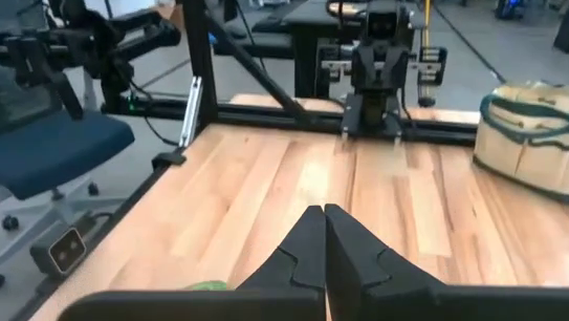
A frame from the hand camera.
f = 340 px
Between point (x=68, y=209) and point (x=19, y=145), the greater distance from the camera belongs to point (x=68, y=209).
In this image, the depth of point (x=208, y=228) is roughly 0.49m.
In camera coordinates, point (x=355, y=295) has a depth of 0.07m.
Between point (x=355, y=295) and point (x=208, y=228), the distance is 0.44m.
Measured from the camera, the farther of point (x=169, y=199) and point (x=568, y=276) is point (x=169, y=199).
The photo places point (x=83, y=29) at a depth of 0.70m.
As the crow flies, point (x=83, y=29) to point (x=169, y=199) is 0.43m.
